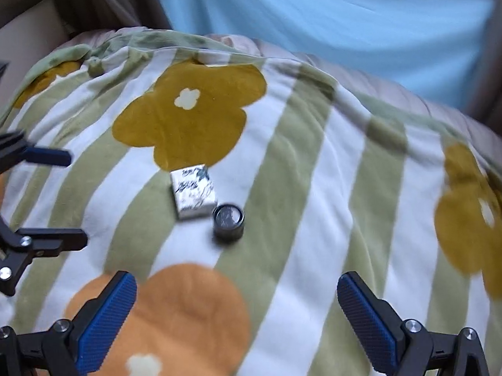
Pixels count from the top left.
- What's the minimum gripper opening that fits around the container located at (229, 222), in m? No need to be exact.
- Approximately 0.03 metres.
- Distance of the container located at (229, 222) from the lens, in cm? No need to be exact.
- About 26 centimetres.
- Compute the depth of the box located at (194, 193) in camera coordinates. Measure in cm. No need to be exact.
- Its depth is about 28 centimetres.
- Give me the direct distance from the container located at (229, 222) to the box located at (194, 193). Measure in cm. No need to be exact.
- The distance is about 6 centimetres.
